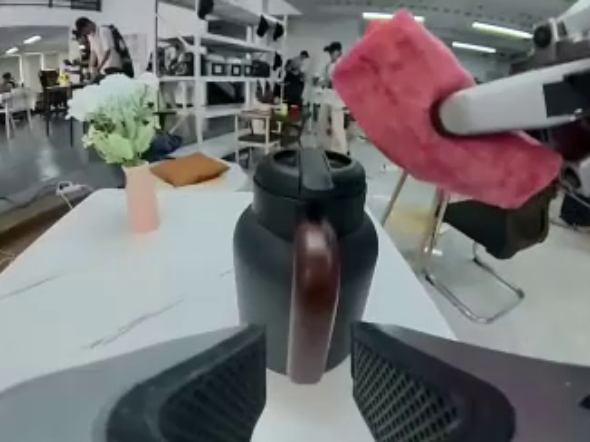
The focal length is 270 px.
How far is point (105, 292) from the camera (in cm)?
32.9
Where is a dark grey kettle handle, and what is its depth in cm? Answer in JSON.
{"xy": [315, 281], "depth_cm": 13.9}
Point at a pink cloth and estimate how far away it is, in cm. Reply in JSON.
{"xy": [397, 76], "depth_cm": 14.3}
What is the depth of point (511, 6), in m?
3.548
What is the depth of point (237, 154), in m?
2.948
